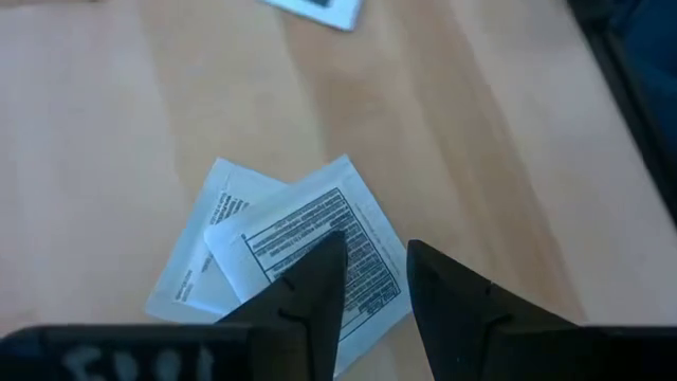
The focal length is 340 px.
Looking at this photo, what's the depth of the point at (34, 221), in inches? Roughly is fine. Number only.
4
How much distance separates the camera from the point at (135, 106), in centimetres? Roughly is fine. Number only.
11
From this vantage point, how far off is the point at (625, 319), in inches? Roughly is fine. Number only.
5
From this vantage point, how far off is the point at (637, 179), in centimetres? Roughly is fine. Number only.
15
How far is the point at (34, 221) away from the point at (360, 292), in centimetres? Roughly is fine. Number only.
9
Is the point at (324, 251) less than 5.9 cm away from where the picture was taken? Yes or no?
No
